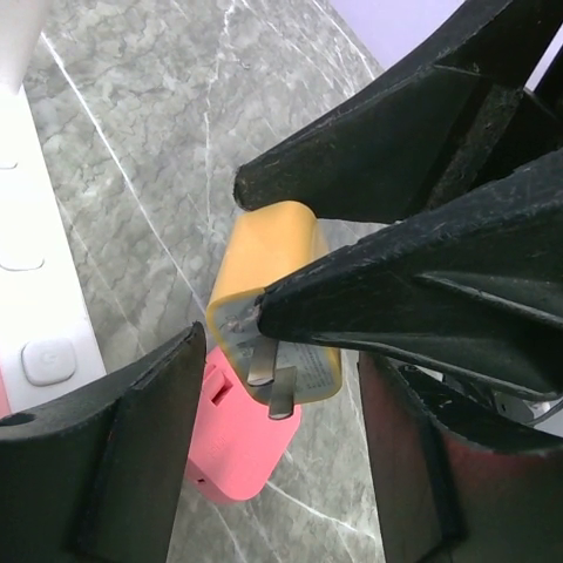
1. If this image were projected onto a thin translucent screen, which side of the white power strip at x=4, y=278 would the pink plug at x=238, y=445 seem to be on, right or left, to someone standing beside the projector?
right
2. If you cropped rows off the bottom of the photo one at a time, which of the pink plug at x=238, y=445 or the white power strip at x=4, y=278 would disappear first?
the pink plug
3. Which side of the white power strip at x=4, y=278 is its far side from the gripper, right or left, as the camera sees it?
left
